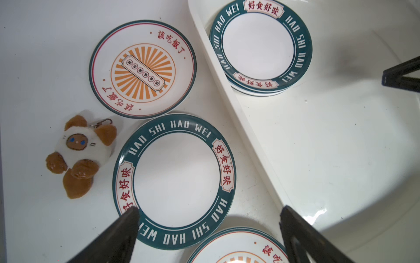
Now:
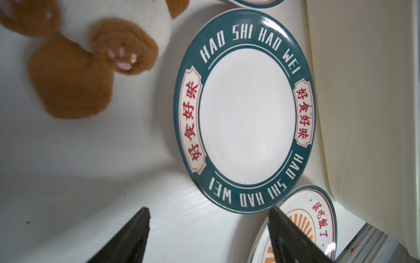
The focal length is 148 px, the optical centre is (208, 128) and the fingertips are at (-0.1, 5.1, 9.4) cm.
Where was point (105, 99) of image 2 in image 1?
[86, 187]
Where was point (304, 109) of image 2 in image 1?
[225, 160]
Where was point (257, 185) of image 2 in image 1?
[183, 228]
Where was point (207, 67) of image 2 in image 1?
[136, 156]
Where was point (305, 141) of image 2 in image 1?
[229, 186]
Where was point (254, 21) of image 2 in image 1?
[163, 120]
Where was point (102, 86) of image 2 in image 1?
[83, 183]
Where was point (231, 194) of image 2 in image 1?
[156, 234]
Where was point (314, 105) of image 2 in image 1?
[231, 156]
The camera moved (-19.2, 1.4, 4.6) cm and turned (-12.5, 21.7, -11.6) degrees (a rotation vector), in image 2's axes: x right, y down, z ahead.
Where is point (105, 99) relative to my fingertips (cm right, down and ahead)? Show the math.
In image 1: (86, 187)
Lens distortion: small
With the camera's turn undone = (86, 187) rotated by (12.5, -21.7, 11.6) degrees = (-59, 130)
Disparity in x = -59 - 105 = -164 px
Pixels from centre = -59 - 208 = -267 px
Depth = (focal length * move right - pixels from centre * move ahead) / disparity = (148 * (-19.2) - (-267) * 4.6) / (-164) = (-2841.6 - (-1228.2)) / (-164) = -1613.4 / (-164) = 9.8 cm
Right of the camera = (x - centre x) * depth / focal length = (105 - 208) * 9.8 / 148 = -6.8 cm
Down from the camera = (y - centre y) * depth / focal length = (99 - 128) * 9.8 / 148 = -1.9 cm
Offset = (right, down, depth) - fingertips = (-6.8, -1.9, 9.8) - (-0.1, 5.1, 9.4) = (-6.7, -7.0, 0.4) cm
Between the fingers? no
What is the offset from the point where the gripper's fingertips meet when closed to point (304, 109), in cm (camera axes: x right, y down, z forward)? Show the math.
In image 1: (225, 160)
Lens distortion: small
With the camera's turn undone = (225, 160) rotated by (12.5, -21.7, 11.6) degrees = (165, 125)
Disparity in x = 165 - 304 = -139 px
Pixels from centre = 165 - 208 = -43 px
Depth = (focal length * move right - pixels from centre * move ahead) / disparity = (148 * (-19.2) - (-43) * 4.6) / (-139) = (-2841.6 - (-197.8)) / (-139) = -2643.8 / (-139) = 19.0 cm
Right of the camera = (x - centre x) * depth / focal length = (304 - 208) * 19.0 / 148 = 12.3 cm
Down from the camera = (y - centre y) * depth / focal length = (109 - 128) * 19.0 / 148 = -2.4 cm
Offset = (right, down, depth) - fingertips = (12.3, -2.4, 19.0) - (-0.1, 5.1, 9.4) = (12.4, -7.5, 9.6) cm
Between the fingers? no
